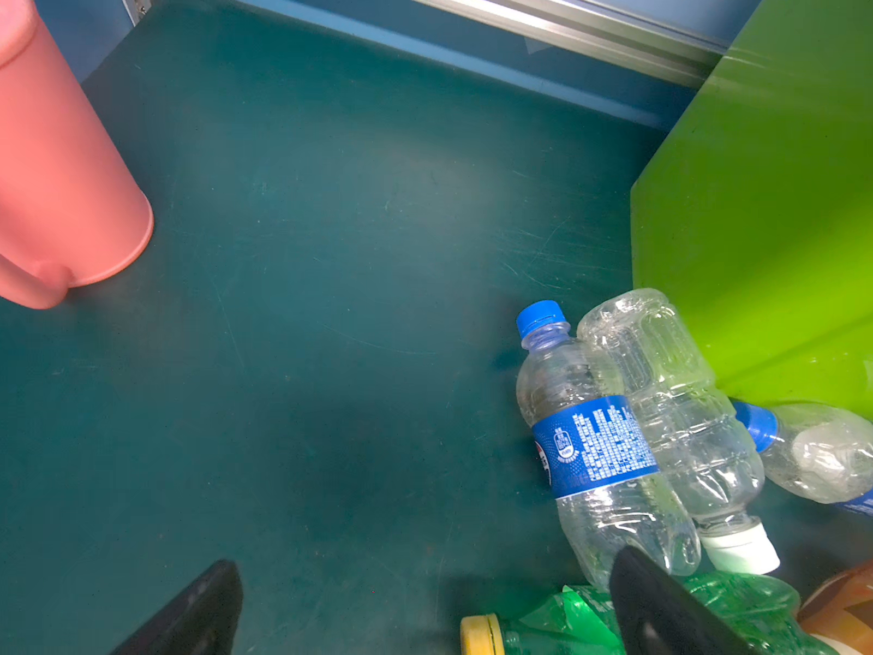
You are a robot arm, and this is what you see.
Ranked by vertical place in the image, with rank 1 nearest the top edge, which of the green plastic bottle seen at 570,626 or the blue-labelled bottle seen at 621,508 has the higher-numbered rank? The green plastic bottle
Once the picture is rotated 180 degrees, which would have the larger top-origin y pixel value, the green plastic bottle seen at 570,626 or the blue-labelled bottle seen at 621,508? The blue-labelled bottle
